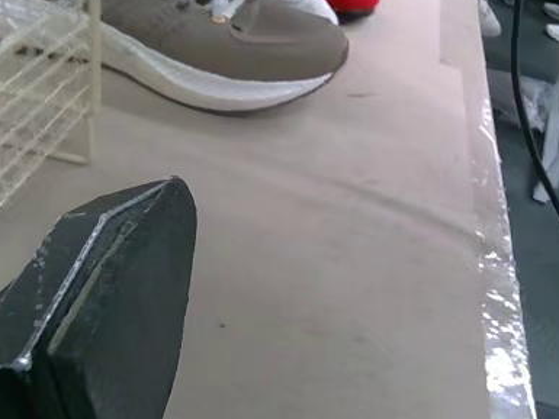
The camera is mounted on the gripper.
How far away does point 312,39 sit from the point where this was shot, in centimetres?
35.8 cm
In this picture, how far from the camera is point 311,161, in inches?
14.0 in
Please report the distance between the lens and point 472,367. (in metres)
0.265 m
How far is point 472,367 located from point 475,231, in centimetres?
9.6 cm
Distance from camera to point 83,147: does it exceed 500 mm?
no
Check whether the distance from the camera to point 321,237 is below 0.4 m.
yes
